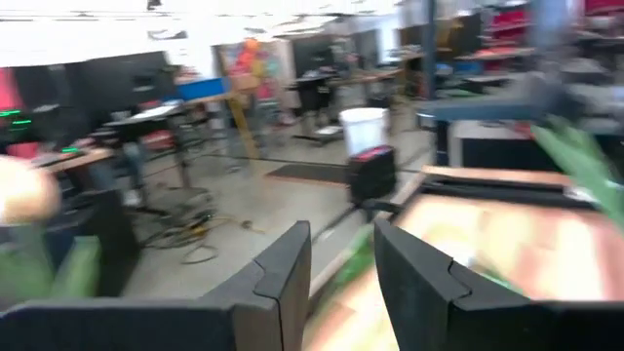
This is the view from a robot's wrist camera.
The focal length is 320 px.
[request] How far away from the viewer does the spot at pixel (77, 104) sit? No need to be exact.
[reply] Approx. 251 centimeters
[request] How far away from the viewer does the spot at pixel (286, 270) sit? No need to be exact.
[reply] Approx. 7 centimeters
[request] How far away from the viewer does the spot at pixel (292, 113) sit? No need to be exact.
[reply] Approx. 565 centimeters
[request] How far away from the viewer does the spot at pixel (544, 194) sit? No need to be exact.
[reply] Approx. 62 centimeters
